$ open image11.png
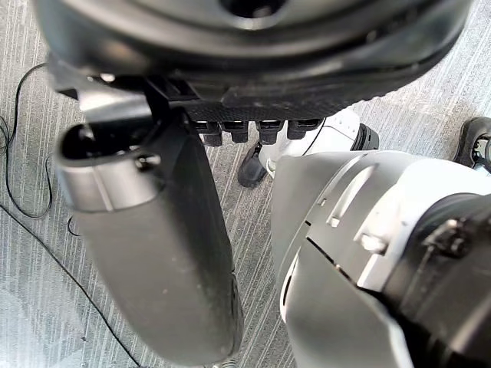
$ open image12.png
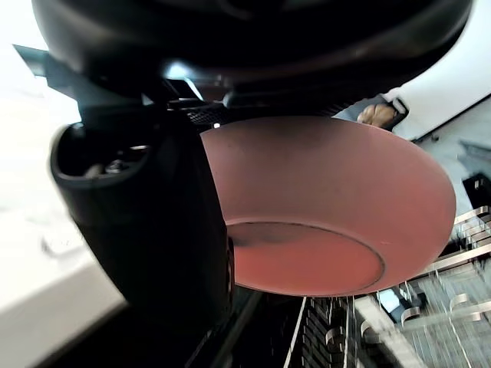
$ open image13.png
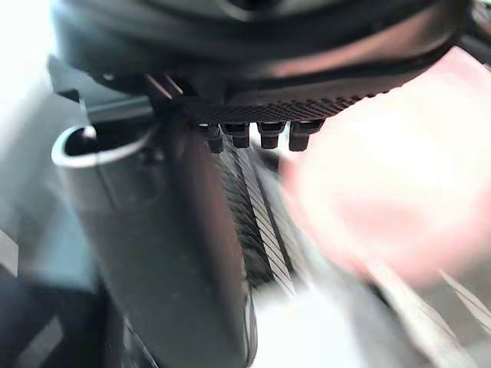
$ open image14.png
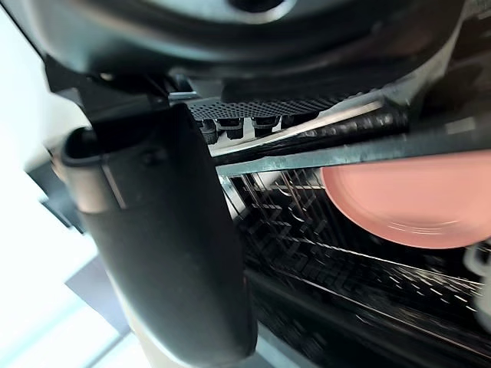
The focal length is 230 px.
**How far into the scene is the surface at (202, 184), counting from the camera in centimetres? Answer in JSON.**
{"result_cm": 6.2}

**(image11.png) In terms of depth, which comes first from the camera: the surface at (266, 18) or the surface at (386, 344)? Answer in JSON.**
{"result": "surface at (266, 18)"}

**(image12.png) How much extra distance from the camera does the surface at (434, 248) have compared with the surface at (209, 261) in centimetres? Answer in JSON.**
{"result_cm": 3.9}

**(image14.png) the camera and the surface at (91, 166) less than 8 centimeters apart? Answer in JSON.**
{"result": true}

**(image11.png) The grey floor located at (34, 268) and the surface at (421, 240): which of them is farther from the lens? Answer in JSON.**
{"result": "grey floor located at (34, 268)"}

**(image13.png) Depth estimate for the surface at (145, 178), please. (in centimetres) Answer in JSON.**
{"result_cm": 5.1}

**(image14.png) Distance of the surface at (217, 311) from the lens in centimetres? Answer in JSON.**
{"result_cm": 7.0}

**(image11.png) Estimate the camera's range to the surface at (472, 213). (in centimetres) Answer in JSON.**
{"result_cm": 11.5}

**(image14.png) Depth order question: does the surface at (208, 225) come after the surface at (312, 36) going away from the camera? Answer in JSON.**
{"result": true}

